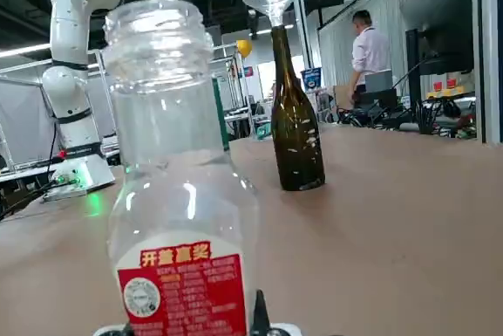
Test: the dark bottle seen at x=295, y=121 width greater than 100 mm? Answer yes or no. No.
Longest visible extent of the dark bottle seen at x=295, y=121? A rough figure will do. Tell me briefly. Somewhere around 294 mm.
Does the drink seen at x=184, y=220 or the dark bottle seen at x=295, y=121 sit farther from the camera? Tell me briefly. The dark bottle, it's more distant.
